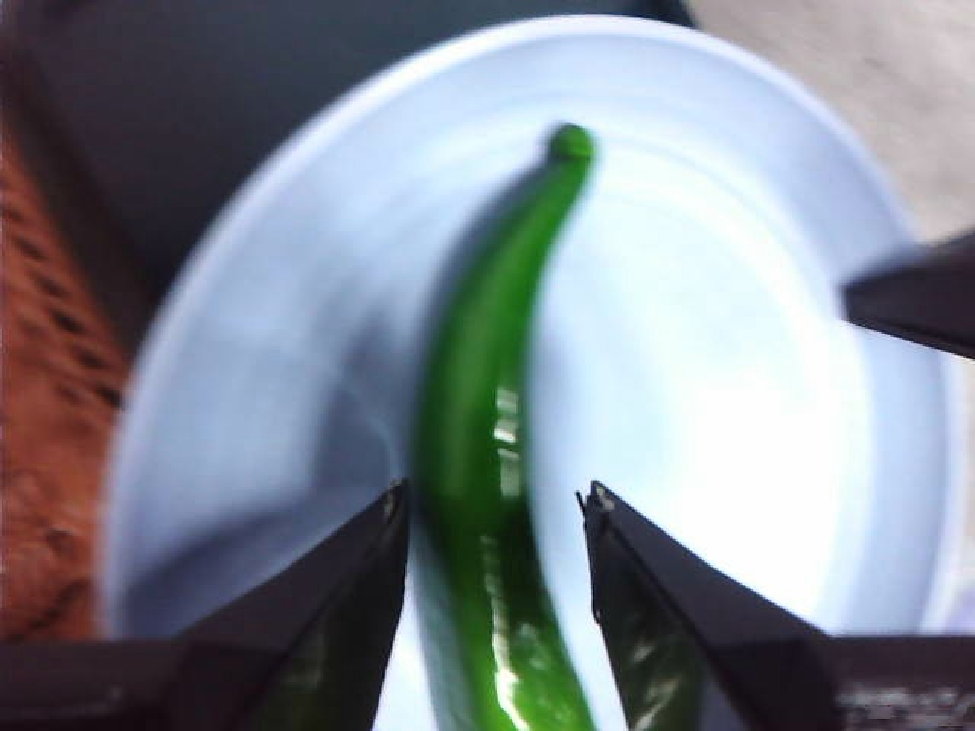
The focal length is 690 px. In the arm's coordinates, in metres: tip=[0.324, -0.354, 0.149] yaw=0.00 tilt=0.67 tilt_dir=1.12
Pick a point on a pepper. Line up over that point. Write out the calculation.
Pepper: pixel (503, 335)
Going straight down, the gripper lands at: (498, 506)
Error right in the picture ≈ 0.001 m
Error up in the picture ≈ 0.033 m
Picture right, in the arm's axes = (cos(yaw), sin(yaw)) = (cos(0.00), sin(0.00)) = (1.000, 0.000)
Picture up, in the arm's axes = (-sin(yaw), cos(yaw)) = (0.000, 1.000)
Move = error right · picture right + error up · picture up = 0.001 · (1.000, 0.000) + 0.033 · (0.000, 1.000) = (0.001, 0.033) m
Goal = tip + move = (0.324, -0.354) + (0.001, 0.033) = (0.325, -0.321) m
Length of the move = √(0.001² + 0.033²) = 0.033 m
Lined up before the move (within 0.02 m)? 0.033 ≥ 0.02, so no
